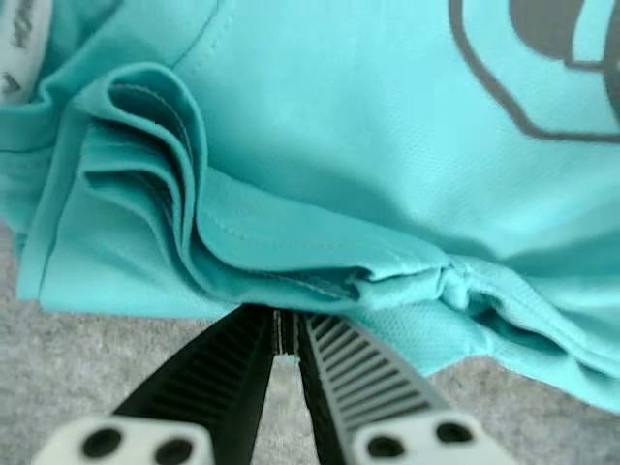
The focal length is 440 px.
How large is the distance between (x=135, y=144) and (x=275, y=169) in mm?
37

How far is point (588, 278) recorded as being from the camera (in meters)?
0.13

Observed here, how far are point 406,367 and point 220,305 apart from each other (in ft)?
0.19

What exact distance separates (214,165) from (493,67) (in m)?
0.08

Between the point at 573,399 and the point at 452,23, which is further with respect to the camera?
the point at 573,399

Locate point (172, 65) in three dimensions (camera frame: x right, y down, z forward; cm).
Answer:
(-3.3, -4.2, 11.3)

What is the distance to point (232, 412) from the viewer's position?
8.5 cm

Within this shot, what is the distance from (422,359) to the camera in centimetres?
12.6

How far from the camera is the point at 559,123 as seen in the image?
0.12 meters

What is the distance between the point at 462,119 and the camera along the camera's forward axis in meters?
0.12

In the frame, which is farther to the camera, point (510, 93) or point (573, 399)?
point (573, 399)

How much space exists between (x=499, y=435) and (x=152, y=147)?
0.524ft

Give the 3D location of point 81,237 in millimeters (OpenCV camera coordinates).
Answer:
(-60, 3, 120)

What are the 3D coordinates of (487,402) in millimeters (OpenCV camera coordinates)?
(68, 64, 162)

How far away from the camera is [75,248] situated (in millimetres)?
120

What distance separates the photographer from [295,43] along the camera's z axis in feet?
0.37

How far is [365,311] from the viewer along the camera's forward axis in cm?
12.0

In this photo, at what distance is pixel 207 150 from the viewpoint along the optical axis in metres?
0.12

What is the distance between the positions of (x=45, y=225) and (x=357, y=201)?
3.41 inches

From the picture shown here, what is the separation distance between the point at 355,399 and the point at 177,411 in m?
0.03
